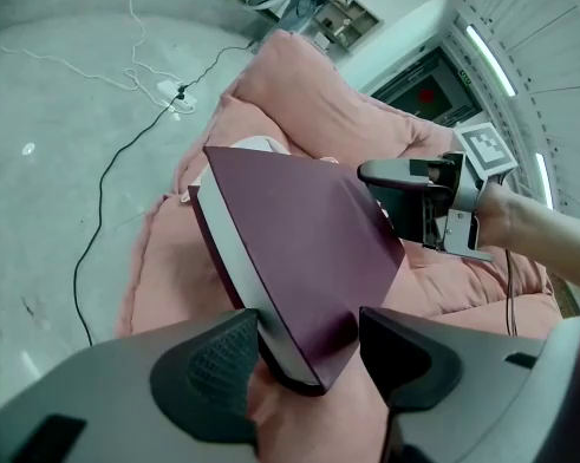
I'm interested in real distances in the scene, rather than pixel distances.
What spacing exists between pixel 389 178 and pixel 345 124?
0.742 ft

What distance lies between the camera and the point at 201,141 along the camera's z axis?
0.27 metres

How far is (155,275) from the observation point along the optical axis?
0.17m

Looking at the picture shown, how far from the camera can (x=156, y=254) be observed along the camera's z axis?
0.587 ft

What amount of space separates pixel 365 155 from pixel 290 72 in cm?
25.2

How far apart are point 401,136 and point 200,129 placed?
3.087ft

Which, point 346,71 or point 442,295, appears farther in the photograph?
point 346,71

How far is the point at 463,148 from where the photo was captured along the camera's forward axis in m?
0.14

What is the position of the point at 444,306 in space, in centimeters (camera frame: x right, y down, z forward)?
(34.9, 18.0, 30.9)

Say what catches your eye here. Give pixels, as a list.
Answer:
- book (299, 254)

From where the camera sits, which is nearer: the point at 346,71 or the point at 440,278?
the point at 440,278

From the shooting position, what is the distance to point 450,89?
10.905ft

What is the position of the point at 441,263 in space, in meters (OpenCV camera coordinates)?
(0.382, 0.089, 0.361)

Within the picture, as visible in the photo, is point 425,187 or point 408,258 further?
point 408,258

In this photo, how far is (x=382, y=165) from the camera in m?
0.19

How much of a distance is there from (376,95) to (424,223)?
5.97 meters

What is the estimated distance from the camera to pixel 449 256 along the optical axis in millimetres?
362

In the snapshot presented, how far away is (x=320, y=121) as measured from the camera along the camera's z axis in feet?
1.06
